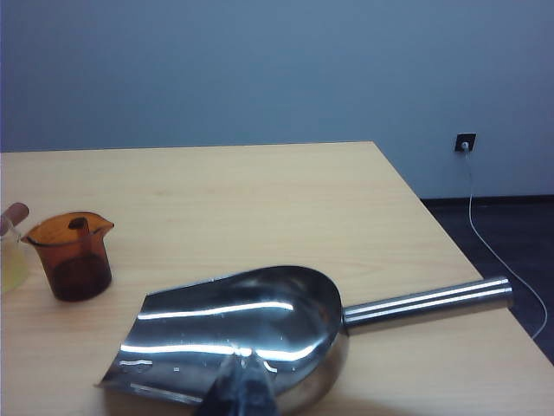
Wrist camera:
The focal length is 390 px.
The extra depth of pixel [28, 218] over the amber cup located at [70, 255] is 157mm.
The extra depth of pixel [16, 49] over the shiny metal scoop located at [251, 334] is 1259mm.
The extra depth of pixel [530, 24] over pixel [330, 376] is 1489mm.
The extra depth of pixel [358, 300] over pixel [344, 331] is 106mm.
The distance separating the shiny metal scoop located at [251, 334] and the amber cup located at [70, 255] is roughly 165mm.
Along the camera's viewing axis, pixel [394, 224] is 457mm out.
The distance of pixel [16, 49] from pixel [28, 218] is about 1438mm.
